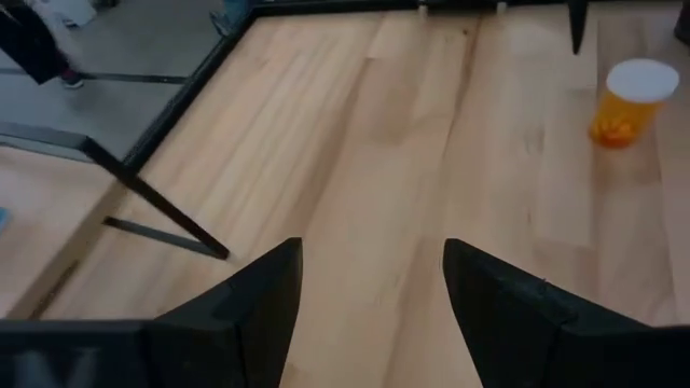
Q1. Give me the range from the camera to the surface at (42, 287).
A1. 8.2 in.

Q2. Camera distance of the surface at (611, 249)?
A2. 10.9 in.

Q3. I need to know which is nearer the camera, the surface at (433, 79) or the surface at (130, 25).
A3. The surface at (433, 79).

